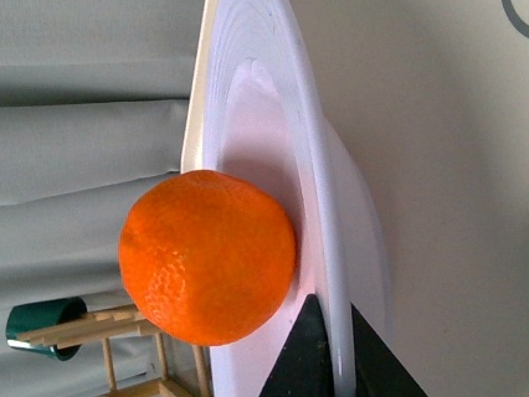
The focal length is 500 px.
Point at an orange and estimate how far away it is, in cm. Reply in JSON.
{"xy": [206, 249], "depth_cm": 14.8}
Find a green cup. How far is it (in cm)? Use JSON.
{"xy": [32, 315], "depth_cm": 55.4}
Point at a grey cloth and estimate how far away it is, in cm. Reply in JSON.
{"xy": [39, 16], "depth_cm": 26.5}
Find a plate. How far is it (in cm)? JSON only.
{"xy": [267, 134], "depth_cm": 19.3}
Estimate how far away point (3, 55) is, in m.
0.275
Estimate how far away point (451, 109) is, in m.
0.121
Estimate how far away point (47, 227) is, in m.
0.421
